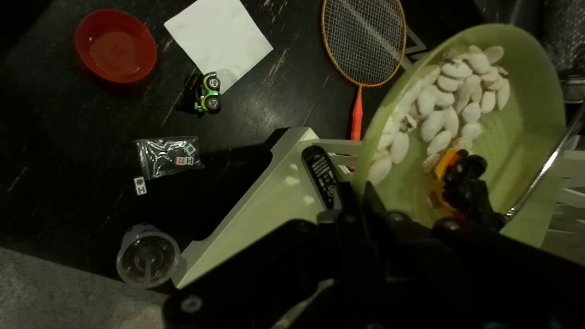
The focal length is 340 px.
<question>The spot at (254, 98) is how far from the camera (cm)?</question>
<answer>76.3 cm.</answer>
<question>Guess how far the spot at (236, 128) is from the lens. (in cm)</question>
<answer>74.7 cm.</answer>
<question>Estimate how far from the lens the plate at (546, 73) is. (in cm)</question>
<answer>20.6 cm.</answer>
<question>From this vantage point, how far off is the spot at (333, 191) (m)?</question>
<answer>0.756 m.</answer>
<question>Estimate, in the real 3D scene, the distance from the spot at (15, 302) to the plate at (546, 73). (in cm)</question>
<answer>124.0 cm.</answer>
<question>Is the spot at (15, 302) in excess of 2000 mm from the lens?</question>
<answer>No.</answer>
